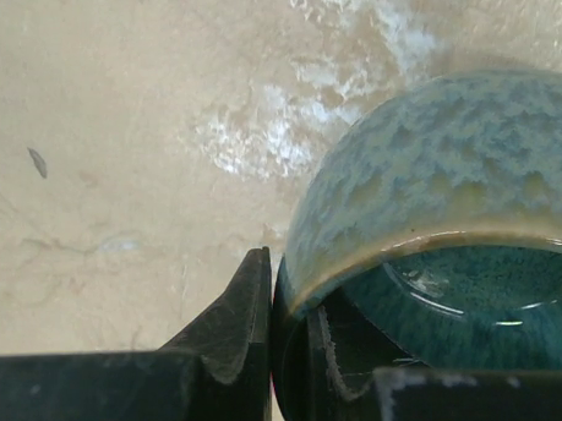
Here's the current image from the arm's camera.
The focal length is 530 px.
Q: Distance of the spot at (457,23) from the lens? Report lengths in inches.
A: 6.4 inches
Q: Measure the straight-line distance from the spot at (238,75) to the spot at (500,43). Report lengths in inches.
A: 3.5 inches
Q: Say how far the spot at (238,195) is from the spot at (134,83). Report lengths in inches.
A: 2.3 inches
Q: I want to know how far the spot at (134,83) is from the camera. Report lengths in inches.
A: 8.2 inches
